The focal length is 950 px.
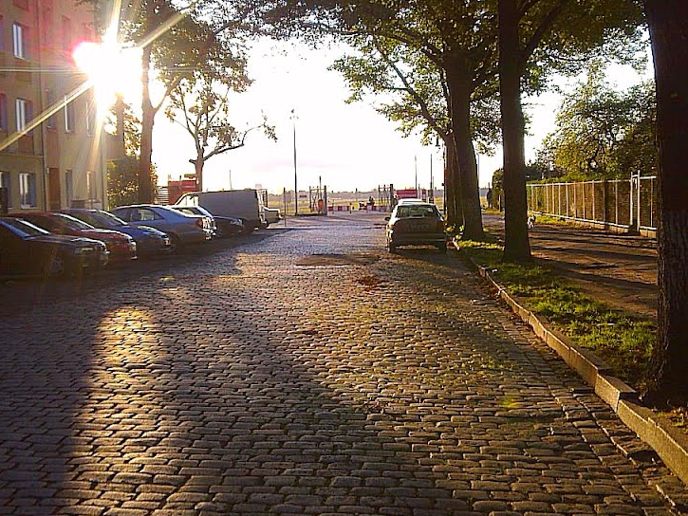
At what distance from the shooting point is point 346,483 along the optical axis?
5667 mm

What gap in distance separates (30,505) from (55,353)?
576cm

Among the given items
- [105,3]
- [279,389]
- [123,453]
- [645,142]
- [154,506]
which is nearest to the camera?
[154,506]

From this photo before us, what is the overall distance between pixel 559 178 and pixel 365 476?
167 feet

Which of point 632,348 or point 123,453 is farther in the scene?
point 632,348

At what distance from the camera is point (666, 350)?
23.7 ft

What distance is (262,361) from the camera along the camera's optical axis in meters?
10.0

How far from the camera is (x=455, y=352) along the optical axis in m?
10.5

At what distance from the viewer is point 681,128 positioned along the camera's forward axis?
705cm

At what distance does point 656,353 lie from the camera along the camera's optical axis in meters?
7.39

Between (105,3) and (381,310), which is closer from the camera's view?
(381,310)

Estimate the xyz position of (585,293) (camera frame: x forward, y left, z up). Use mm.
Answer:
(14838, -3748, -549)

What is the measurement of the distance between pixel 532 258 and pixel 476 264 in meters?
1.25

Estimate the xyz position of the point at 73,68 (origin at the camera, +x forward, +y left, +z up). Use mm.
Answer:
(45985, 13148, 9200)

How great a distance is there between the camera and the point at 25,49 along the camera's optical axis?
41787 millimetres

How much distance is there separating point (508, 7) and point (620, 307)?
29.5ft

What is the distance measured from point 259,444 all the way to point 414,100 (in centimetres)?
3770

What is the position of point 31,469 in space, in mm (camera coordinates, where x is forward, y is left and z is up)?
(5973, 1944, -1319)

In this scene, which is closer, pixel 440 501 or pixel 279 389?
pixel 440 501

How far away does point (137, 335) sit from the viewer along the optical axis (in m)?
12.2

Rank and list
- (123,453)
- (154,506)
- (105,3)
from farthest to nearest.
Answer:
(105,3)
(123,453)
(154,506)

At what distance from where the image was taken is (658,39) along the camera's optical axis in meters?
7.18

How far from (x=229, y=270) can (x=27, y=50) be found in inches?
946
